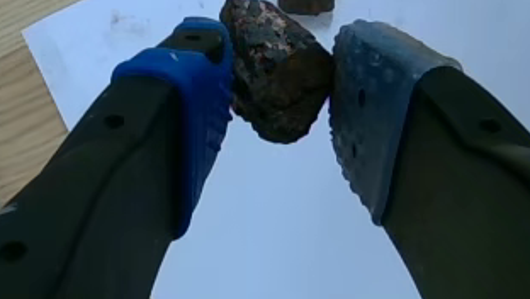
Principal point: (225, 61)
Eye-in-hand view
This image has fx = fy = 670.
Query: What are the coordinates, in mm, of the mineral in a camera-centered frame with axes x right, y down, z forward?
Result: (10, 3, 132)
